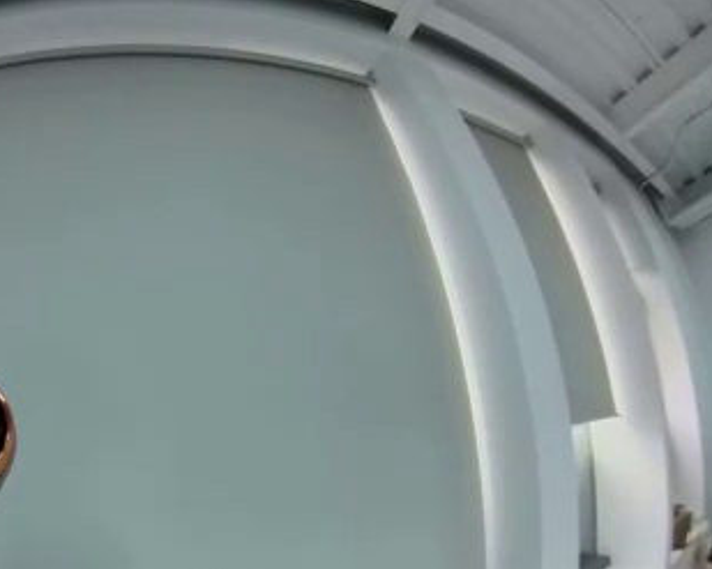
Operator: Pick the farther one: the surface at (111, 450) or the surface at (489, 141). Answer in a sentence.
Robot: The surface at (489, 141) is farther.
Operator: So how far away from us is the surface at (74, 291) in this picture (m)? Round it. Answer in a sentence.
Robot: The depth is 0.55 m.
Operator: Compute the depth of the surface at (514, 542) in camera coordinates. (in m) Round it. Answer in a sentence.
Robot: That's 0.79 m.
Operator: Any idea how far the surface at (74, 291) is from the surface at (514, 542) (m)? Round it. Tell me briefly.
Robot: About 1.22 m.
Operator: Calculate the distance from the surface at (489, 141) to the surface at (21, 468). (in m) Round it. Tell me briefly.
Robot: About 2.11 m apart.
Operator: The surface at (21, 468) — depth (m)? Round it. Tell me briefly.
Robot: 0.35 m, roughly.
Operator: what is distance of the surface at (155, 127) to the camera
(in m) Round it. Tell me briefly.
Robot: Looks like 0.86 m.
